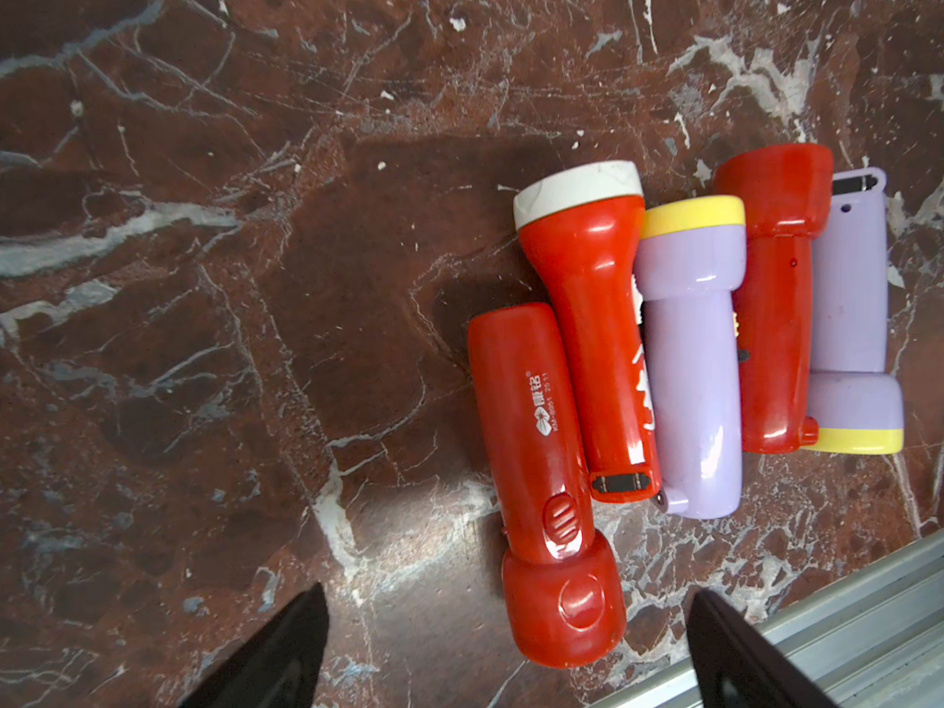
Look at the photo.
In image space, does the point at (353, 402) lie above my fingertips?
Yes.
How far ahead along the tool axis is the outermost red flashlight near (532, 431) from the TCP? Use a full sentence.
The outermost red flashlight near (532, 431) lies ahead of the gripper tips, along the gripper axis, by 6.1 cm.
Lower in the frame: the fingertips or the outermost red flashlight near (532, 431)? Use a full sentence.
In the frame, the fingertips appear lower than the outermost red flashlight near (532, 431).
